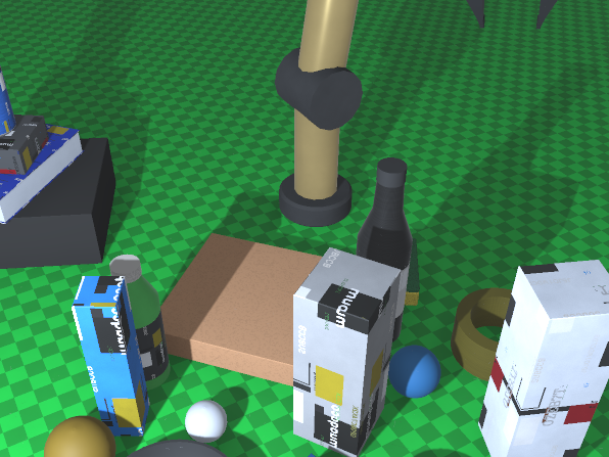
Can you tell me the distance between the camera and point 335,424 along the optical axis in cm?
70.8

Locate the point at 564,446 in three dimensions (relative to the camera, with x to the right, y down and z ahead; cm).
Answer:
(24.9, 20.8, 69.2)

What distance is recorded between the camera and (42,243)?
3.072 feet

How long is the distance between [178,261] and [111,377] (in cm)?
29.9

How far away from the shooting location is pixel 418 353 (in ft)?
2.52

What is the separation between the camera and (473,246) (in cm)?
100.3

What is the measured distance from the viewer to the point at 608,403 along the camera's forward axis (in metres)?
0.79

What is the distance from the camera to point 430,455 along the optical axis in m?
0.73

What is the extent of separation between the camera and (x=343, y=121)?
953 millimetres

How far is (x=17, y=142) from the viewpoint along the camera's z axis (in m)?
0.92

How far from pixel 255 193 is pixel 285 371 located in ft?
1.24

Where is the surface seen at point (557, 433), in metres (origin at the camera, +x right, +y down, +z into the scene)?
(0.237, 0.193, 0.678)

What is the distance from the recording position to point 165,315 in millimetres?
840

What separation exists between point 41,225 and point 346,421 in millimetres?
476

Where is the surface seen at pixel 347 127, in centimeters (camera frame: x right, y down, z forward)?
(7.5, -17.4, 126.2)
